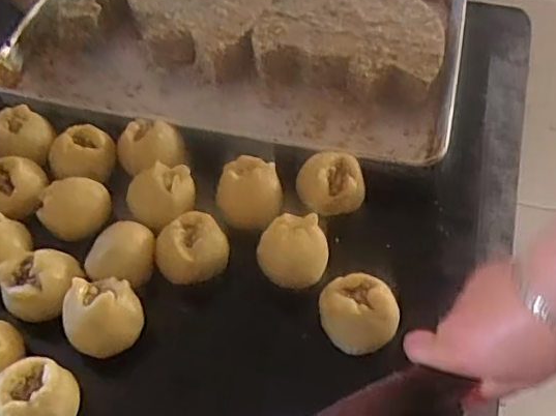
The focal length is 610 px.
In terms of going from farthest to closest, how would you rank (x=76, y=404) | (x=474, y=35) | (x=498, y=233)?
1. (x=474, y=35)
2. (x=498, y=233)
3. (x=76, y=404)

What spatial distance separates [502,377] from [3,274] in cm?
47.5

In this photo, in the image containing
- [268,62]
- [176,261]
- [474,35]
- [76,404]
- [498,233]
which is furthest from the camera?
[474,35]

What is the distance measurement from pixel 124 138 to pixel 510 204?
472 millimetres

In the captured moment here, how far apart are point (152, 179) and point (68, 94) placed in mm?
247

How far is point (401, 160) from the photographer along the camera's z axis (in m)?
0.75

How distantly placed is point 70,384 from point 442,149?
466mm

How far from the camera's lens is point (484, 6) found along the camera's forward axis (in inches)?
38.35

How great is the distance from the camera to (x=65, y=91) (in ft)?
2.75

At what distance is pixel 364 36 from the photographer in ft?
2.71

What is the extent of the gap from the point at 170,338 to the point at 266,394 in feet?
0.38

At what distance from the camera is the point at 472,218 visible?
717mm

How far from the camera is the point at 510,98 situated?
0.86 meters

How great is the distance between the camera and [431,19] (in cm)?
84.7

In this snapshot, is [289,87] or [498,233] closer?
[498,233]

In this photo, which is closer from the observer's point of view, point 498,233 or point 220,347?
point 220,347

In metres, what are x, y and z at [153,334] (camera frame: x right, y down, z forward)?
(-0.128, 0.131, 0.629)

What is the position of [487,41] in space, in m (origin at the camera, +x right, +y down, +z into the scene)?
(0.319, -0.253, 0.938)

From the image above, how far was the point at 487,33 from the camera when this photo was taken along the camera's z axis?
0.95 metres

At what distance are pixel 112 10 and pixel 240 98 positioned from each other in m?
0.24

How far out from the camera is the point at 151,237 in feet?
2.12

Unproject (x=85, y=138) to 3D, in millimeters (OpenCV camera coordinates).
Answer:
(-229, -83, 730)

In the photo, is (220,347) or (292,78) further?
(292,78)
